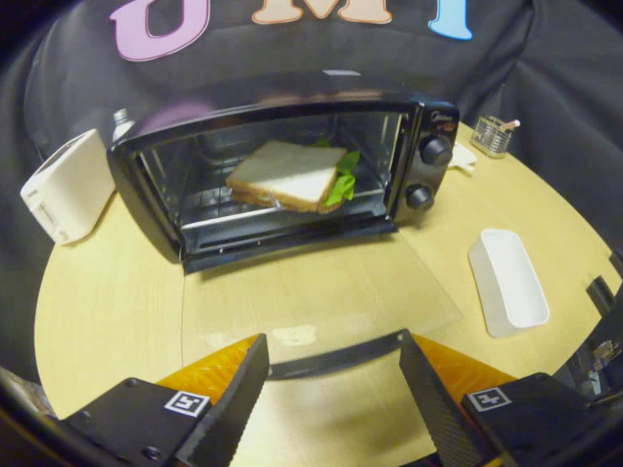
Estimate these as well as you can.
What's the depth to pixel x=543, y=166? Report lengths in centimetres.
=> Approx. 67.8 centimetres
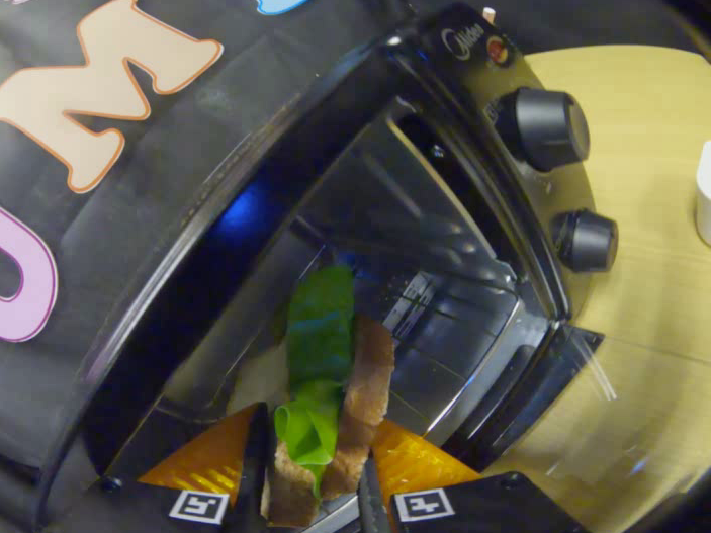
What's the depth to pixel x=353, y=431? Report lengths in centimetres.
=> Approx. 9.3 centimetres
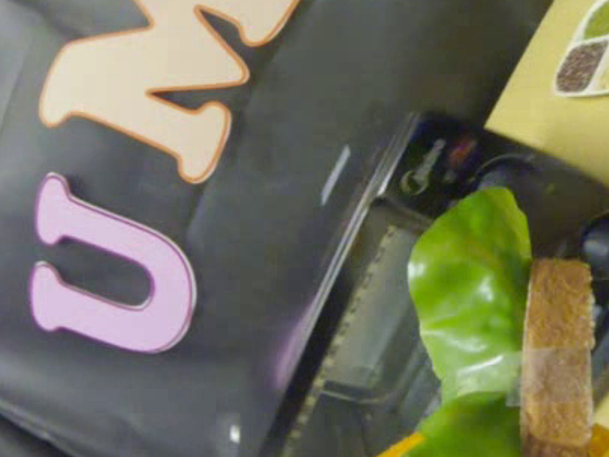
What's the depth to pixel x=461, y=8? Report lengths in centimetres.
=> Approx. 62.0 centimetres
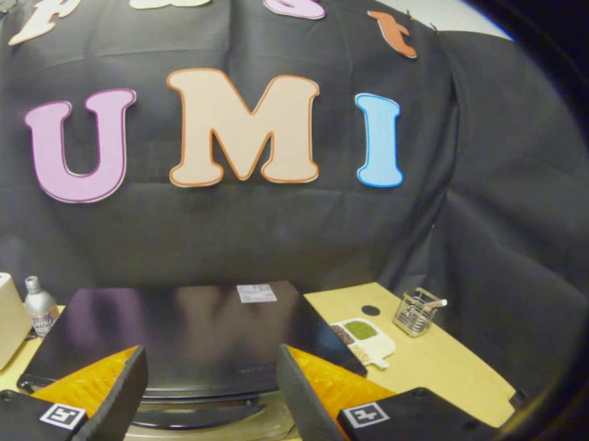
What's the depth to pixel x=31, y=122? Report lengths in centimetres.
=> Approx. 36.8 centimetres
